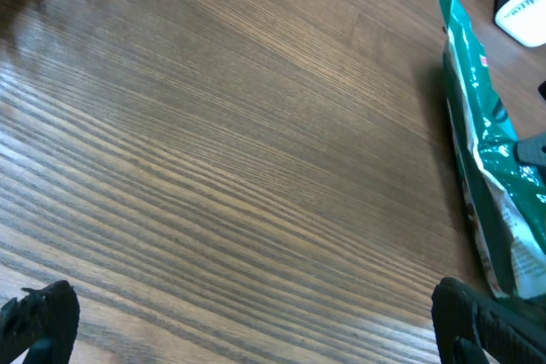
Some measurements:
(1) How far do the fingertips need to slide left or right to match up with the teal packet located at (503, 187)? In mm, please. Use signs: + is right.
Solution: 200
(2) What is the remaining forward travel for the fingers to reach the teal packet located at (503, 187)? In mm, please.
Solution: 170
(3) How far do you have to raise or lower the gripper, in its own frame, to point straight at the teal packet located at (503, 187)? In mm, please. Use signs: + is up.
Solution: -50
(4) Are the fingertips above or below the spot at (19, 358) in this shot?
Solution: above
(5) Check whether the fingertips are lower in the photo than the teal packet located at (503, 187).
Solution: yes
